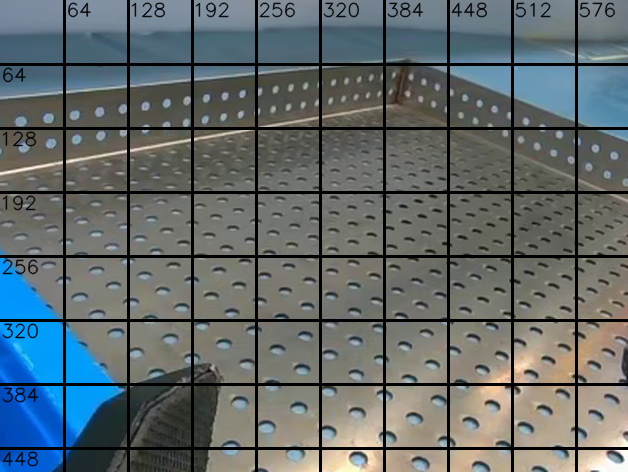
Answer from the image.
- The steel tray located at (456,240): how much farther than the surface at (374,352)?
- about 9.5cm
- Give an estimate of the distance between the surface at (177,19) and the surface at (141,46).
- about 8.5cm
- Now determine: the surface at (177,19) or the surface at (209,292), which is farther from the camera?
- the surface at (177,19)
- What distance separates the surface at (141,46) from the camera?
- about 61.1cm
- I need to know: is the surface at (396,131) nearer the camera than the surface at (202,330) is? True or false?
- false
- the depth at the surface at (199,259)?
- about 29.8cm
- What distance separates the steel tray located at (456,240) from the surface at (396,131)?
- about 17.9cm
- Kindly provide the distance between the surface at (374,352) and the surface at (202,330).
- about 7.0cm
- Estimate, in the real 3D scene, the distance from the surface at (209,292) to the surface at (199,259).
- about 2.7cm
